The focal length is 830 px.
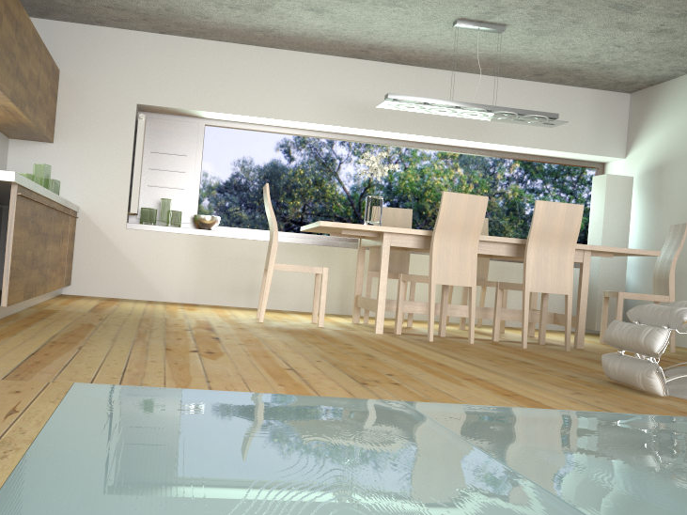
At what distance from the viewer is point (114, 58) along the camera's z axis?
7487 mm

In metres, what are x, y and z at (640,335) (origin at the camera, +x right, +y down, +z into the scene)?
(1.30, 0.34, 3.72)

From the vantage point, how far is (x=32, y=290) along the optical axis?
5231 millimetres

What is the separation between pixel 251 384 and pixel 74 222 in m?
4.84

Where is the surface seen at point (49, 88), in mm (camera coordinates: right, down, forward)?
(-2464, -1413, 6874)

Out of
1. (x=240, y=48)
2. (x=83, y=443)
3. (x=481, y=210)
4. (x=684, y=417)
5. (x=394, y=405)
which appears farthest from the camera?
(x=240, y=48)

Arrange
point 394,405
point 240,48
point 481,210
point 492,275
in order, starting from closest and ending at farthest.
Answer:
point 394,405 → point 481,210 → point 240,48 → point 492,275

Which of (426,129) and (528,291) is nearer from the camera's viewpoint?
(528,291)

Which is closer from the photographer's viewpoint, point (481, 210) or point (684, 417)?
point (684, 417)

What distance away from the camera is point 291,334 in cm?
528

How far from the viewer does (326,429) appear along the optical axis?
7.51 feet

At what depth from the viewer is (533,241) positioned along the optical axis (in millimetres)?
5799

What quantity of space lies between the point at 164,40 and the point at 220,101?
2.44ft

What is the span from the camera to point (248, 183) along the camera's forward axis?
8180 millimetres

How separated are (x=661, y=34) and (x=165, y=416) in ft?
18.4

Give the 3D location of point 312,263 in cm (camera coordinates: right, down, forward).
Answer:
(-30, 6, 789)

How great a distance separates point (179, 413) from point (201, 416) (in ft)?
0.22

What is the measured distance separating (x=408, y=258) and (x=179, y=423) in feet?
17.2

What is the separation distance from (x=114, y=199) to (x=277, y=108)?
1.74 meters

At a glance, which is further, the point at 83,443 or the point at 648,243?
the point at 648,243

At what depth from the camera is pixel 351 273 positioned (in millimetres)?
7967

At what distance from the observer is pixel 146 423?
2.14 m

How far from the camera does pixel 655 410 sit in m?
3.25
